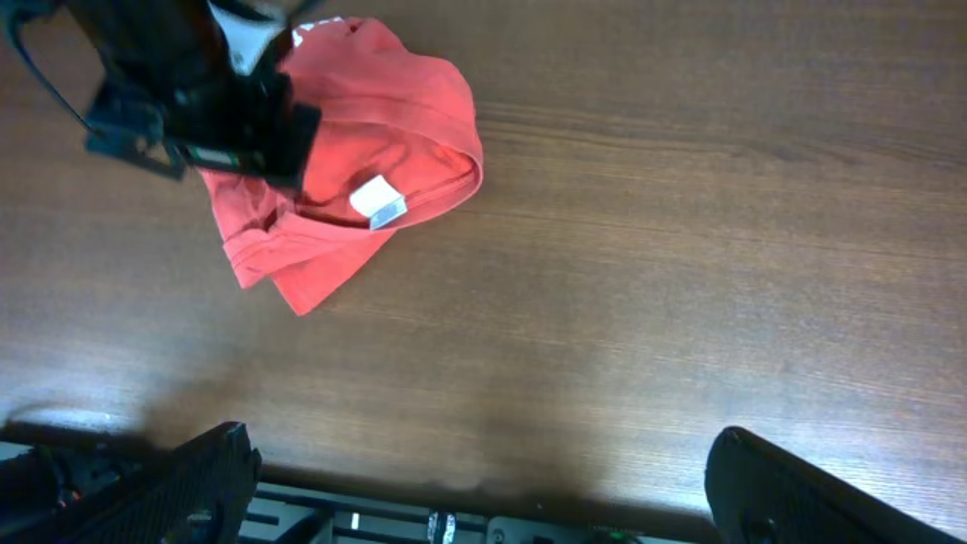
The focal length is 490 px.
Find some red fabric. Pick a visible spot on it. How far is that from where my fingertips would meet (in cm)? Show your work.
Where the fingertips would meet: pixel (478, 451), depth ≈ 9.5 cm
Red fabric: pixel (390, 95), depth ≈ 38.2 cm
Forward = object depth - fingertip depth = 38.2 - 9.5 = 28.7 cm
Right of the fingertips ≈ -6.9 cm
Down from the fingertips ≈ -17.2 cm
Distance = √(forward² + right² + down²) = √(28.7² + (-6.9)² + (-17.2)²) = 34.2 cm
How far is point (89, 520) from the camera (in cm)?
5.8
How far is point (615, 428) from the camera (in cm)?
41.0
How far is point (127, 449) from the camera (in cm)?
45.6
